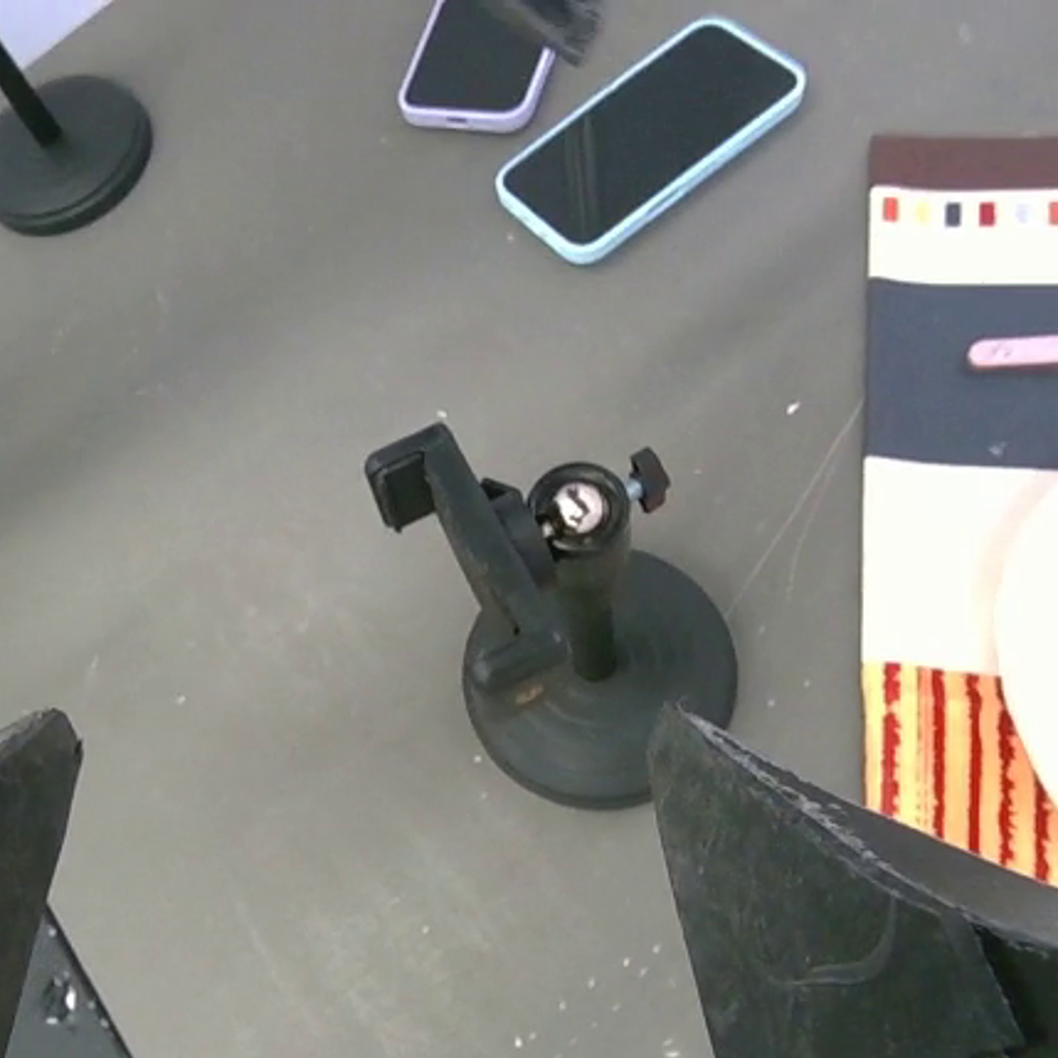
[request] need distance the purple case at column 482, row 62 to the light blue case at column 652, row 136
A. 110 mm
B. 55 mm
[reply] A.
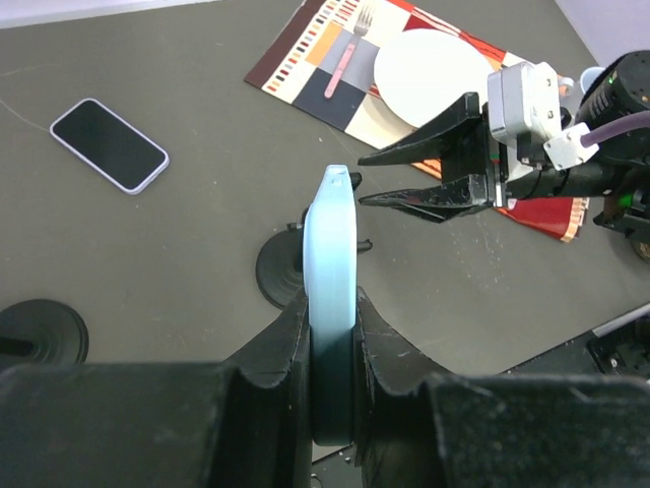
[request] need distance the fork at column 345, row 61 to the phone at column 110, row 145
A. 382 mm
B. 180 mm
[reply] A.
